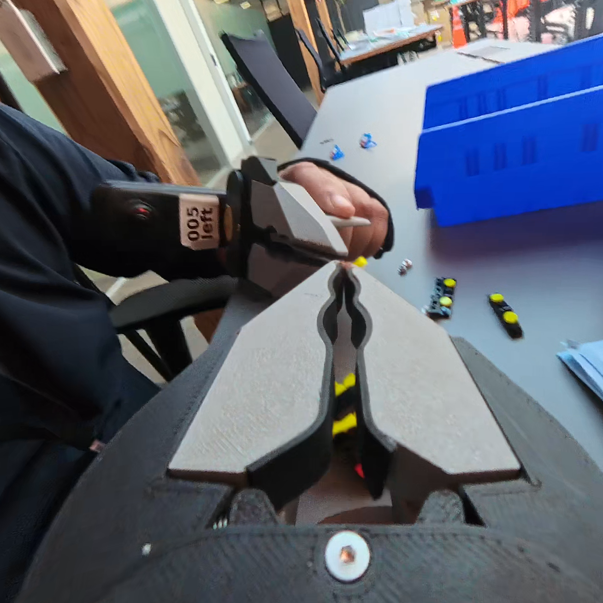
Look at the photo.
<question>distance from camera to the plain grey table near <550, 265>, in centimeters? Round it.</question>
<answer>~27 centimeters.</answer>
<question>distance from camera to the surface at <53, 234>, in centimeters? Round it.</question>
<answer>~38 centimeters.</answer>
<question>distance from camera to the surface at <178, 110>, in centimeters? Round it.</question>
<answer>~442 centimeters.</answer>
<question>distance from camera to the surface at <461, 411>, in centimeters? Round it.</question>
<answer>~7 centimeters.</answer>
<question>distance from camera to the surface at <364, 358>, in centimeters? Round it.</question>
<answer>~9 centimeters.</answer>
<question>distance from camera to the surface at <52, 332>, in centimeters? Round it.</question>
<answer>~34 centimeters.</answer>
